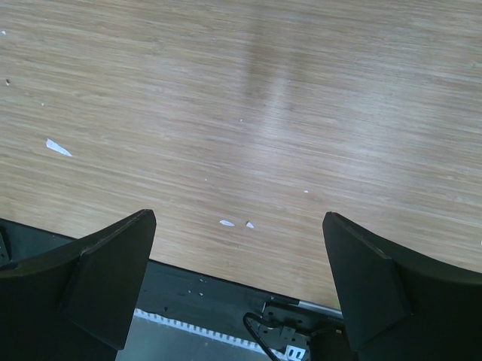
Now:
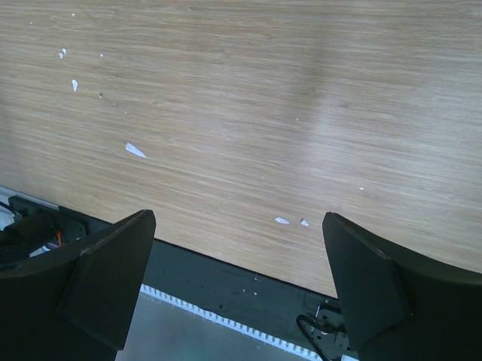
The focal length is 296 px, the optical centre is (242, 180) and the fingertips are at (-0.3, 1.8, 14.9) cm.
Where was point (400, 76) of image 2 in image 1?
[344, 81]
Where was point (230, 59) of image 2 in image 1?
[166, 50]
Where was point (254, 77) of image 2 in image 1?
[194, 72]
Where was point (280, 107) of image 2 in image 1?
[223, 106]
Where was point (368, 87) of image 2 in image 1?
[313, 90]
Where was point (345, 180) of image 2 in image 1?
[290, 184]
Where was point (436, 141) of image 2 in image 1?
[377, 147]
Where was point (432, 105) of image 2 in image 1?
[374, 112]
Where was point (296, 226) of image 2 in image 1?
[241, 228]
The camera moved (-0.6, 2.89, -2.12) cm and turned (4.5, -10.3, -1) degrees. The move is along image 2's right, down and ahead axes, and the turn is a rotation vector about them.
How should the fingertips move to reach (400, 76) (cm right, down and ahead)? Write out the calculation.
Same point in image 1: (344, 81)
Lens distortion: small
With the camera's turn undone = (344, 81) rotated by (-4.5, 10.3, 1) degrees = (407, 102)
Shift in y = 102 − 76 = 26 px
Pixels from centre = 102 − 180 = -78 px
Depth = (focal length × move down − pixels from centre × move ahead) ÷ shift = (296 × 2.89 − (-78) × (-2.12)) ÷ 26 = (855.44 − 165.36) ÷ 26 = 690.08 ÷ 26 = 26.5 cm
Right of the camera ≈ 14.3 cm
Down from the camera ≈ -9.4 cm
From the fingertips = (right, down, depth) − fingertips = (14.3, -9.4, 26.5) − (-0.3, 1.8, 14.9) = (14.6, -11.2, 11.6) cm
Between the fingers? no
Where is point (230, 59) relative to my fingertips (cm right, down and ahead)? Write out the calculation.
Same point in image 1: (166, 50)
Lens distortion: small
With the camera's turn undone = (166, 50) rotated by (-4.5, 10.3, 1) degrees = (224, 79)
Shift in y = 79 − 59 = 20 px
Pixels from centre = 79 − 180 = -101 px
Depth = (focal length × move down − pixels from centre × move ahead) ÷ shift = (296 × 2.89 − (-101) × (-2.12)) ÷ 20 = (855.44 − 214.12) ÷ 20 = 641.32 ÷ 20 = 32.1 cm
Right of the camera ≈ -1.2 cm
Down from the camera ≈ -13.2 cm
From the fingertips = (right, down, depth) − fingertips = (-1.2, -13.2, 32.1) − (-0.3, 1.8, 14.9) = (-0.9, -15.0, 17.2) cm
Between the fingers? no
